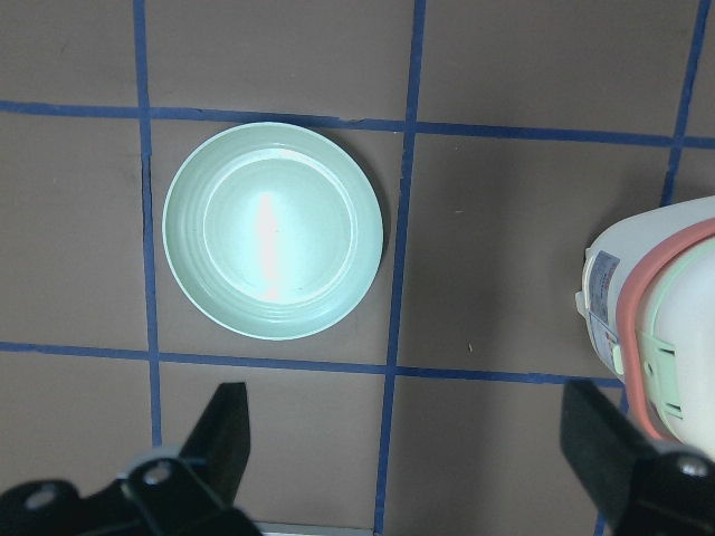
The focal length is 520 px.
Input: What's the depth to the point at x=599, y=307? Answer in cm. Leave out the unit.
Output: 41.8
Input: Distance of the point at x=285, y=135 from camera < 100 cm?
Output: Yes
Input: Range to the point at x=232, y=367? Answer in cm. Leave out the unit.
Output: 51.7
